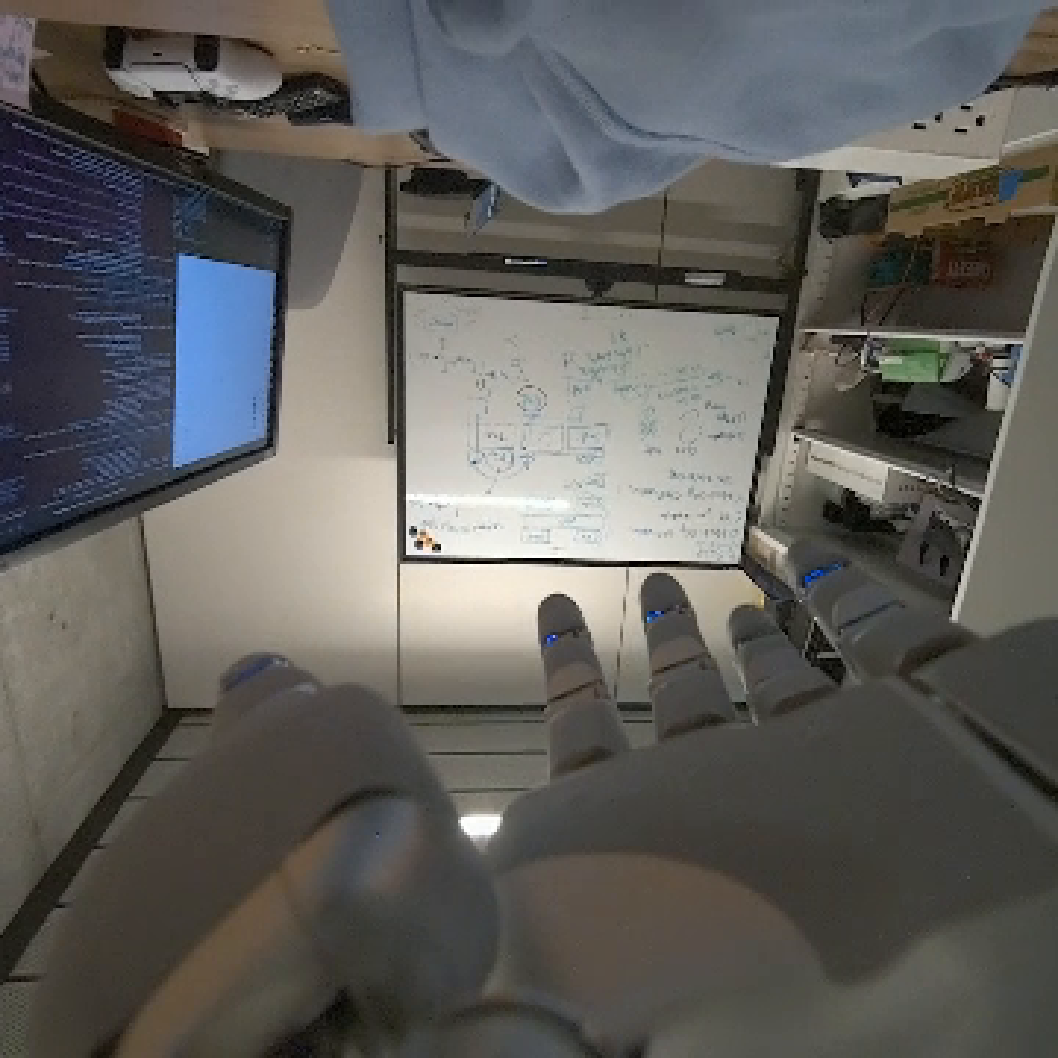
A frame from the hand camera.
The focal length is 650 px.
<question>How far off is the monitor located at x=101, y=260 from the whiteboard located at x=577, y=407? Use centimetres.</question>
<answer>It comes to 151.8 cm.</answer>
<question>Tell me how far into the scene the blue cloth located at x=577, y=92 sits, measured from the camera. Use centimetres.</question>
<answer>It's roughly 20.8 cm from the lens.</answer>
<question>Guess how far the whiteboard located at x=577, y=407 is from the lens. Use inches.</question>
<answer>Somewhere near 80.1 in.</answer>
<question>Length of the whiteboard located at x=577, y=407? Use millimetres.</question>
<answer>Estimated 1128 mm.</answer>
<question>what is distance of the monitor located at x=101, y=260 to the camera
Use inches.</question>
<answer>The depth is 25.3 in.</answer>
